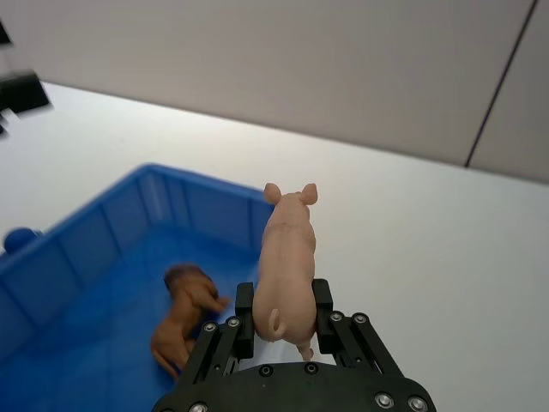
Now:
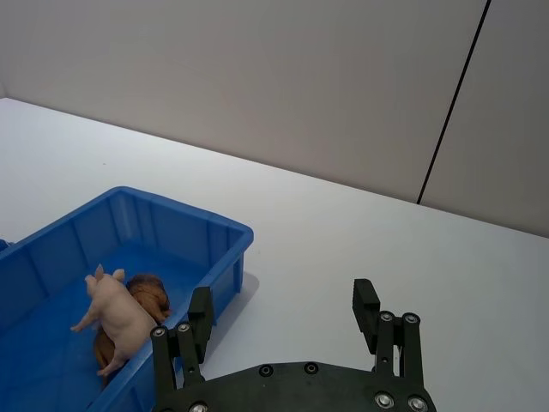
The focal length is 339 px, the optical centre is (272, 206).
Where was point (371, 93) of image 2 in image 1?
[417, 45]
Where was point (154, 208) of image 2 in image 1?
[187, 186]
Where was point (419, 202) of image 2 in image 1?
[467, 164]
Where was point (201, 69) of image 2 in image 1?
[220, 29]
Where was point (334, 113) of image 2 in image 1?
[373, 71]
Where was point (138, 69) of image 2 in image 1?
[151, 35]
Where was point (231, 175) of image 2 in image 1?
[259, 146]
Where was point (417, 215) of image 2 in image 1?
[467, 180]
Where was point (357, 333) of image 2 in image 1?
[420, 315]
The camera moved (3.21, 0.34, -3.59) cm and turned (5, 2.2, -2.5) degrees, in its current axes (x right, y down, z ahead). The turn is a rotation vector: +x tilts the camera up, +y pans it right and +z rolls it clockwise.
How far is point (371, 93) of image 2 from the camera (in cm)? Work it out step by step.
In image 1: (417, 45)
Lens distortion: small
Corrected for the turn = (417, 45) rotated by (-5, -2.2, 2.5) degrees = (403, 88)
Parallax in x = 403 - 371 = 32 px
Pixels from centre = 403 - 272 = 131 px
Depth = (focal length * move right - pixels from centre * move ahead) / parallax = (339 * 3.21 - 131 * (-3.59)) / 32 = (1088.19 - (-470.29)) / 32 = 1558.48 / 32 = 48.7 cm
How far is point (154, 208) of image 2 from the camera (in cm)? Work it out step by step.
In image 1: (187, 186)
Lens distortion: small
Corrected for the turn = (187, 186) rotated by (-5, -2.2, 2.5) degrees = (174, 212)
Parallax in x = 174 - 154 = 20 px
Pixels from centre = 174 - 272 = -98 px
Depth = (focal length * move right - pixels from centre * move ahead) / parallax = (339 * 3.21 - (-98) * (-3.59)) / 20 = (1088.19 - 351.82) / 20 = 736.37 / 20 = 36.8 cm
